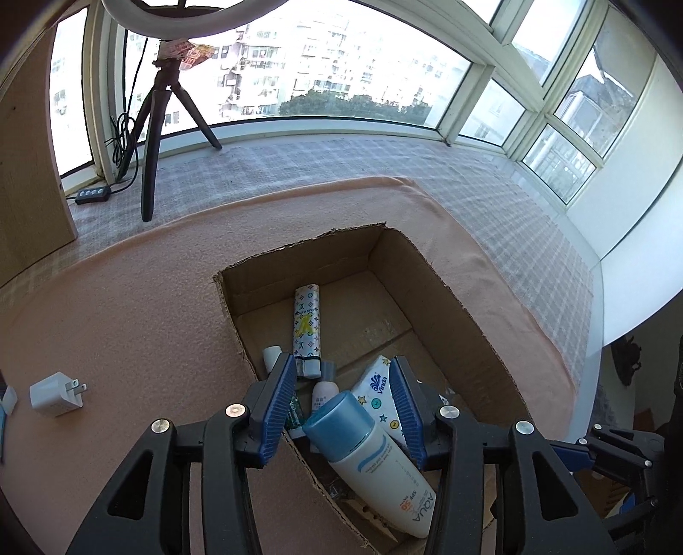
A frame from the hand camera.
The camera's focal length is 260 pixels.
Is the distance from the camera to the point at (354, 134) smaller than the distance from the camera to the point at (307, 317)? no
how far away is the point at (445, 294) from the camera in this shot 0.220 meters
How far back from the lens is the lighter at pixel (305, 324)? 0.213 meters
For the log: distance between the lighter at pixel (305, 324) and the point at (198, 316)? 0.097 meters
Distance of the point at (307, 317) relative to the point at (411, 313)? 0.106 meters
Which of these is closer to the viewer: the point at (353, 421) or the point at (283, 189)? the point at (353, 421)
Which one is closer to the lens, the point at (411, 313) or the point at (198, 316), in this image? the point at (198, 316)
